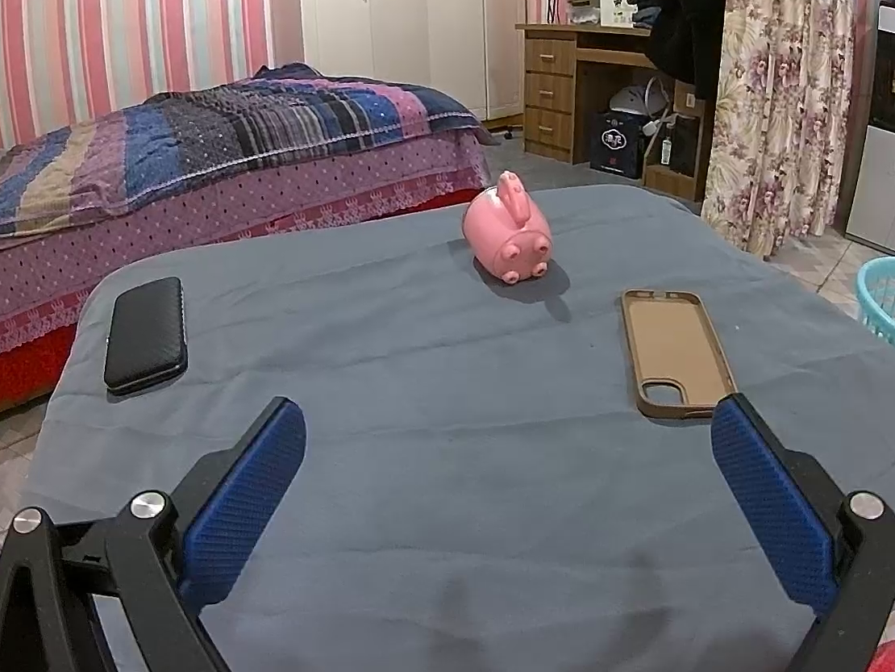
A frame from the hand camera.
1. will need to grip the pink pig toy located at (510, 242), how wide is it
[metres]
The pink pig toy located at (510, 242): about 0.076 metres.
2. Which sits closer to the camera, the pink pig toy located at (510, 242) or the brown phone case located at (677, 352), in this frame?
That would be the brown phone case.
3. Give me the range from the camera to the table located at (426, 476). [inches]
10.6 inches from the camera.
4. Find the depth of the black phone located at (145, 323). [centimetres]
About 36.6 centimetres from the camera.
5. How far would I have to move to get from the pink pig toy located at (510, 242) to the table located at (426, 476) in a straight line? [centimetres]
Around 23.0 centimetres.
